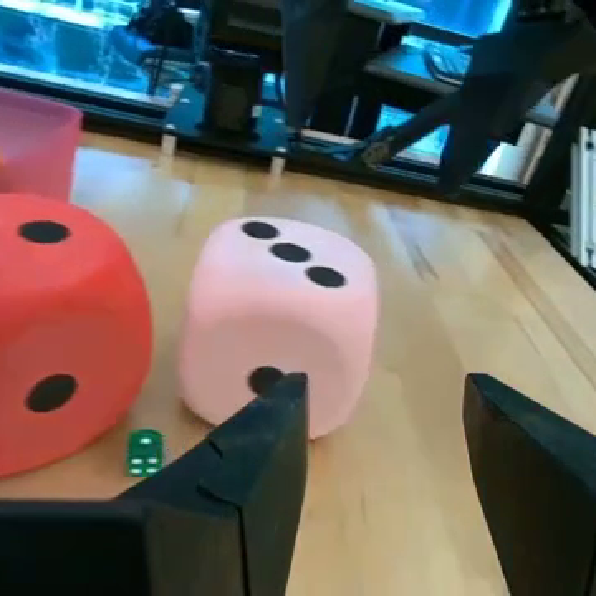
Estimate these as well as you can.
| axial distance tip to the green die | 92mm. |
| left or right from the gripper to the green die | Left. |
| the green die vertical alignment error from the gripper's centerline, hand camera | Down 74mm. |
